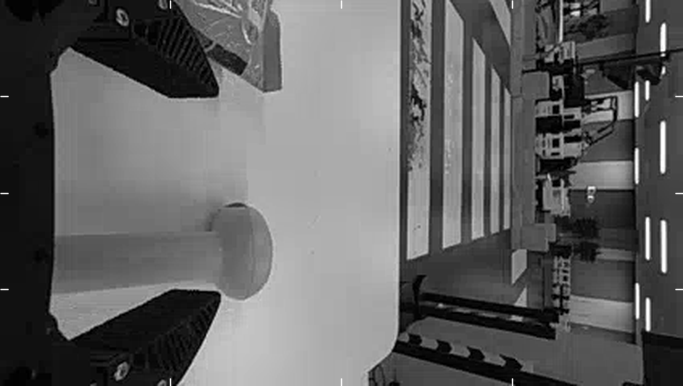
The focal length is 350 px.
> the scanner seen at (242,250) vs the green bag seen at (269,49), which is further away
the green bag
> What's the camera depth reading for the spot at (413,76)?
around 2.50 metres
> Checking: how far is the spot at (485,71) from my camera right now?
around 4.30 metres
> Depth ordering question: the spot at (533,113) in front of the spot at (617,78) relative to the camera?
no
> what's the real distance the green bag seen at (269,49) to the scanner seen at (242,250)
around 0.16 metres
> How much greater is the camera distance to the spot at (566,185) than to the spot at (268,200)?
around 7.81 metres
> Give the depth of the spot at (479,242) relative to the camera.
around 4.09 metres
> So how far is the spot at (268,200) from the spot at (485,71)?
around 4.59 metres
